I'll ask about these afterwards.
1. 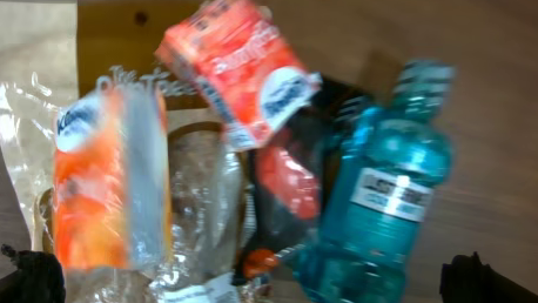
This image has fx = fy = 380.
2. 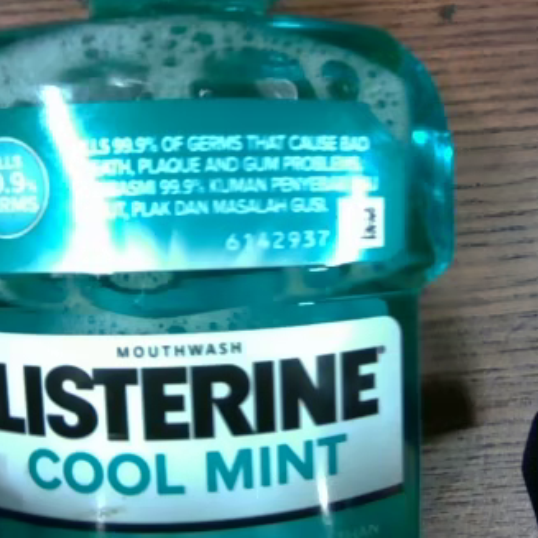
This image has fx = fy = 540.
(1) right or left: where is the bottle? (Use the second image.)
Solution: left
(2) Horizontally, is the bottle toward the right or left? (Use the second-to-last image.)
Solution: right
